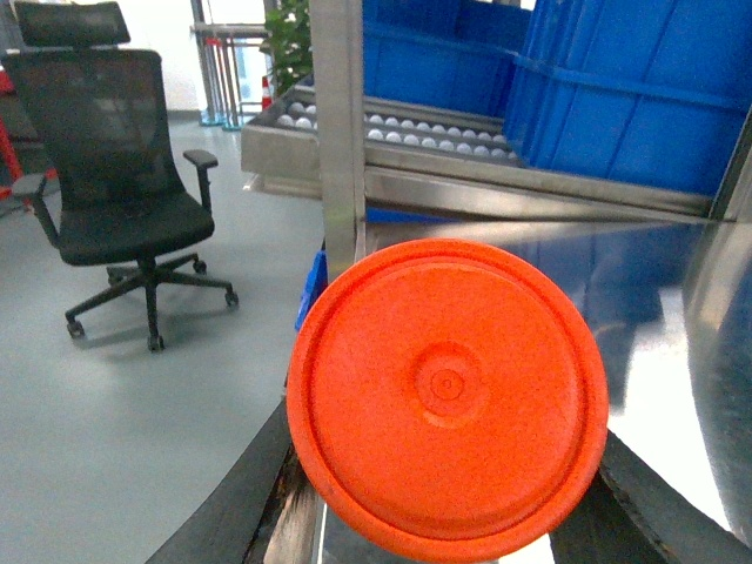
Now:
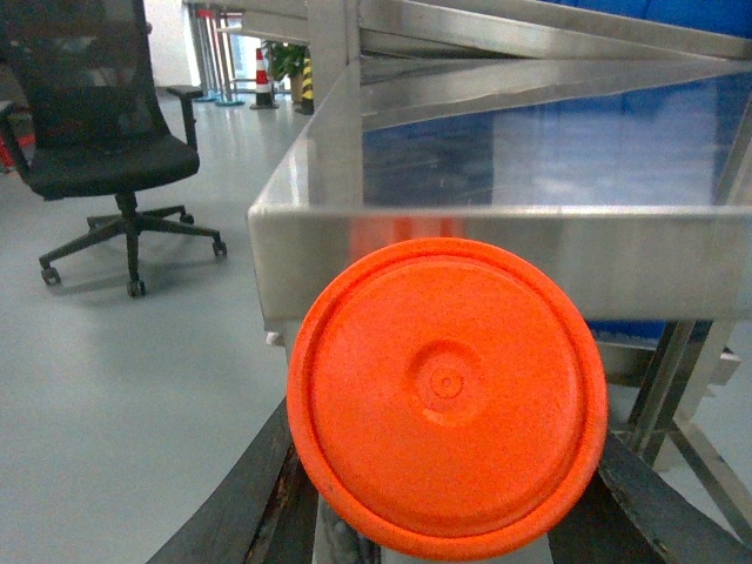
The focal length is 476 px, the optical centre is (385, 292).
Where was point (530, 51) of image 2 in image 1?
[511, 212]
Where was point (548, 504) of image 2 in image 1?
on the gripper
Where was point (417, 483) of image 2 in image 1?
moved
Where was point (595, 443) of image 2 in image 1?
on the gripper
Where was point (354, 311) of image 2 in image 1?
moved
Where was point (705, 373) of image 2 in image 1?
hidden
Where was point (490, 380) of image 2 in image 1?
moved
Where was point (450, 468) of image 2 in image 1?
moved
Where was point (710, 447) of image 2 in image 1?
hidden
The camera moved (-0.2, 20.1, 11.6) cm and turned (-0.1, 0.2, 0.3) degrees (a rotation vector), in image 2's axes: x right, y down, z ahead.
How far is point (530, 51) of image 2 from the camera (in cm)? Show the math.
Match in image 1: (511, 212)
Lens distortion: small
With the camera's turn undone = (511, 212) rotated by (0.1, -0.2, -0.3) degrees = (509, 211)
Shift in y = 211 - 51 = 160 px
Pixels from centre = 211 - 292 = -81 px
Depth = (focal length × move down - pixels from centre × move ahead) / shift = (476 × 20.1 - (-81) × 11.6) / 160 = (9567.6 - (-939.6)) / 160 = 10507.2 / 160 = 65.7 cm
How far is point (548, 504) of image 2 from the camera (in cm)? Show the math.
Match in image 1: it moves with the camera, so can't triangulate
Depth by eye ≈ 6.3 cm
